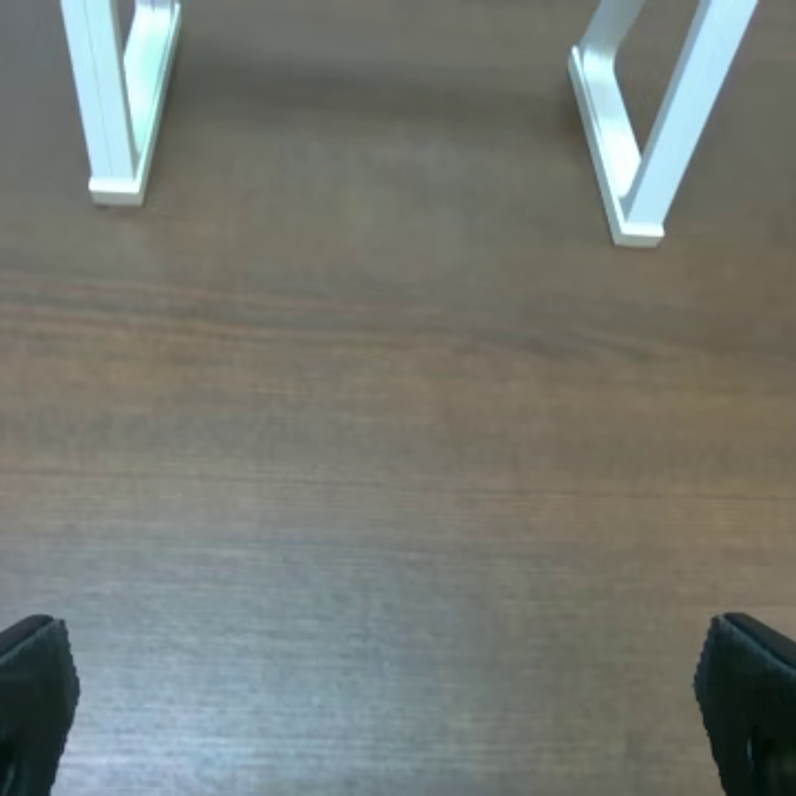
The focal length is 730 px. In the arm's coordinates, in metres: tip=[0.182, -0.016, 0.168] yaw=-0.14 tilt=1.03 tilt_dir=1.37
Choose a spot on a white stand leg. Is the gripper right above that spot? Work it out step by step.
White stand leg: pixel (637, 180)
Going straight down, the gripper lands at: (324, 745)
Gap right in the image ≈ 0.144 m
Gap up in the image ≈ 0.274 m
Image right, in the arm's axes = (cos(yaw), sin(yaw)) = (cos(-0.14), sin(-0.14)) = (0.990, -0.140)
Image up, in the arm's axes = (-sin(yaw), cos(yaw)) = (0.140, 0.990)
Move = gap right · image right + gap up · image up = 0.144 · (0.990, -0.140) + 0.274 · (0.140, 0.990) = (0.181, 0.251) m
New position = tip + move = (0.182, -0.016) + (0.181, 0.251) = (0.363, 0.235) m
Length of the move = √(0.181² + 0.251²) = 0.309 m
Lined up (within 0.02 m)? 0.309 ≥ 0.02, so no
